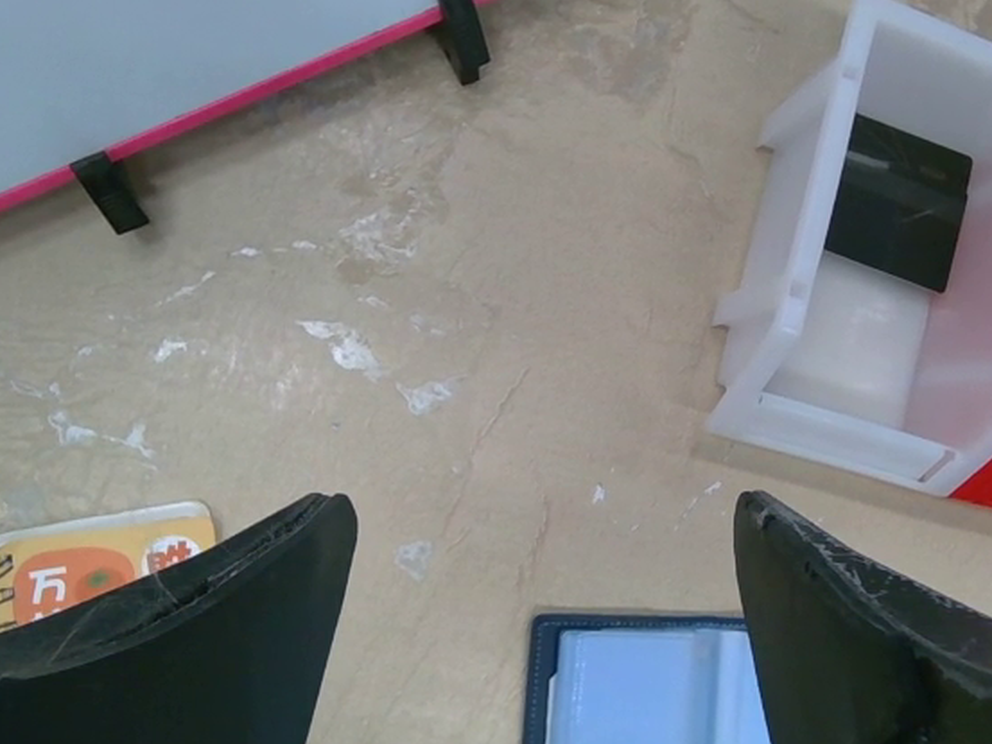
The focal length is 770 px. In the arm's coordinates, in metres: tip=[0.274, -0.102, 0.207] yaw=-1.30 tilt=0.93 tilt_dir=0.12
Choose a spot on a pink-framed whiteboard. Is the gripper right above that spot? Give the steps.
Pink-framed whiteboard: pixel (11, 58)
Where the gripper would land: (470, 475)
Error right in the image ≈ -0.160 m
Error up in the image ≈ 0.142 m
Image right, in the arm's axes = (cos(yaw), sin(yaw)) = (cos(-1.30), sin(-1.30)) = (0.267, -0.964)
Image up, in the arm's axes = (-sin(yaw), cos(yaw)) = (0.964, 0.267)
Move = error right · image right + error up · image up = -0.160 · (0.267, -0.964) + 0.142 · (0.964, 0.267) = (0.094, 0.192) m
Target = tip + move = (0.274, -0.102) + (0.094, 0.192) = (0.368, 0.090) m
Distance to move = √(0.094² + 0.192²) = 0.214 m
Lined up (within 0.02 m)? 0.214 ≥ 0.02, so no
